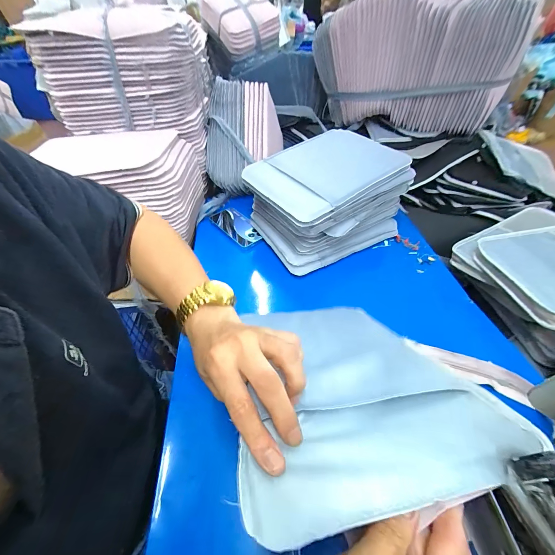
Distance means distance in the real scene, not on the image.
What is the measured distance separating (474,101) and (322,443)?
1013 millimetres

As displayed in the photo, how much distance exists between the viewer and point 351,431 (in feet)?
0.656

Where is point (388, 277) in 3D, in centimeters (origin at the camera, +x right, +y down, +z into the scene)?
(26.6, -0.1, 61.9)

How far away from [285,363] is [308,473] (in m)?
0.072

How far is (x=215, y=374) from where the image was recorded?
202 millimetres

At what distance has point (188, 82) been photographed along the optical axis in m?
0.622

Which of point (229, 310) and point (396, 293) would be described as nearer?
point (229, 310)

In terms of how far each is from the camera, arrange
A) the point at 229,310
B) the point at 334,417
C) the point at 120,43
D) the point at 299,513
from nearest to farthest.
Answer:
the point at 299,513 < the point at 334,417 < the point at 229,310 < the point at 120,43

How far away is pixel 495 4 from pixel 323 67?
0.547 meters

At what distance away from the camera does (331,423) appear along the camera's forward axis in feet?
0.678

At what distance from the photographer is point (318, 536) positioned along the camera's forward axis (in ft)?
0.476

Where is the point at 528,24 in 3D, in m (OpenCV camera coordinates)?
(0.612, -0.616, 0.634)

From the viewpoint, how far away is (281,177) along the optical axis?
21.28 inches

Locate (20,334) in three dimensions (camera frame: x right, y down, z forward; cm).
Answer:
(-15.6, 3.5, 15.8)

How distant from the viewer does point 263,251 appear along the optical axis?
23.65 inches

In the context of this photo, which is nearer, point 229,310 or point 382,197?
point 229,310

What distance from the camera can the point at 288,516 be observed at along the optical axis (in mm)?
154

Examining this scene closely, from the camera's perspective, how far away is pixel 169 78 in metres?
0.583

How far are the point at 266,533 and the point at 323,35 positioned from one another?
3.836 ft

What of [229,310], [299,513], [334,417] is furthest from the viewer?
[229,310]

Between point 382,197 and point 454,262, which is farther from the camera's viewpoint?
point 454,262

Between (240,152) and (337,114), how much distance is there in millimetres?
500

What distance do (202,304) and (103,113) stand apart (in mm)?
629
